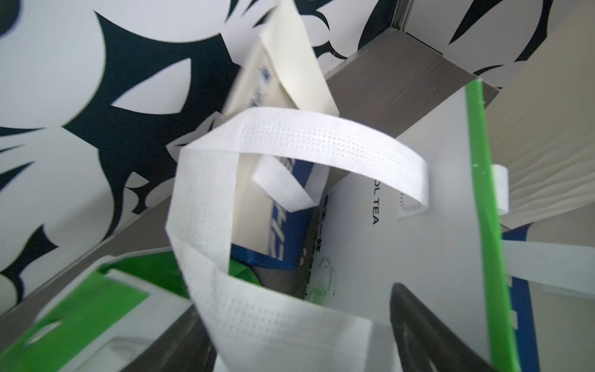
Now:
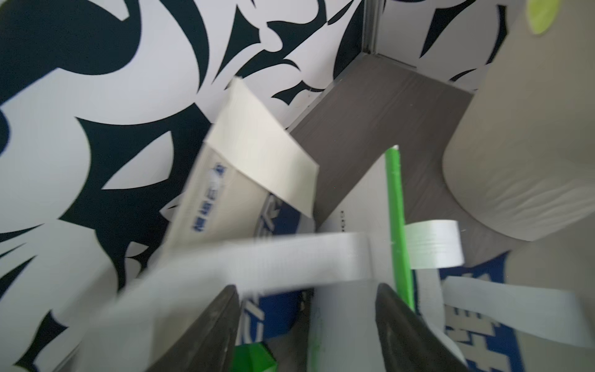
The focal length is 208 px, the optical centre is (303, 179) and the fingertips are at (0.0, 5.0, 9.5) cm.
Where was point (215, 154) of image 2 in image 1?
[265, 55]
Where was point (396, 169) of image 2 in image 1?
[481, 100]
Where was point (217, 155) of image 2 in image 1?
[266, 57]
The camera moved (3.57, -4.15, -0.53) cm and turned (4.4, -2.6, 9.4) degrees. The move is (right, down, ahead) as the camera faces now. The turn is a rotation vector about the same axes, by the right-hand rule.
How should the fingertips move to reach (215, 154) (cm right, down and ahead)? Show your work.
Match in image 1: (265, 55)
Lens distortion: small, but non-square pixels can throw off triangulation
Depth ≈ 16.0 cm
Right of the camera = (x − centre x) × depth ÷ focal length = (215 − 303) × 16.0 ÷ 208 = -6.8 cm
Down from the camera = (y − centre y) × depth ÷ focal length = (154 − 179) × 16.0 ÷ 208 = -1.9 cm
From the fingertips = (right, down, depth) − fingertips = (-6.8, -1.9, 16.0) − (0.0, 5.0, 9.5) = (-6.8, -6.9, 6.5) cm
Between the fingers? no
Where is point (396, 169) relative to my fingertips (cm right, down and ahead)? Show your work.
Match in image 1: (481, 100)
Lens distortion: small
Without the rotation = (481, 100) rotated by (-4.4, 2.6, -9.4) degrees = (478, 86)
Shift in y = 86 − 169 = -83 px
Pixels from centre = 86 − 179 = -93 px
Depth = (focal length × move down − pixels from centre × move ahead) ÷ shift = (208 × (-4.15) − (-93) × (-0.53)) ÷ (-83) = (-863.2 − 49.29) ÷ (-83) = -912.49 ÷ (-83) = 11.0 cm
Right of the camera = (x − centre x) × depth ÷ focal length = (396 − 303) × 11.0 ÷ 208 = 4.9 cm
Down from the camera = (y − centre y) × depth ÷ focal length = (169 − 179) × 11.0 ÷ 208 = -0.5 cm
From the fingertips = (right, down, depth) − fingertips = (4.9, -0.5, 11.0) − (0.0, 5.0, 9.5) = (4.9, -5.5, 1.5) cm
Between the fingers? no
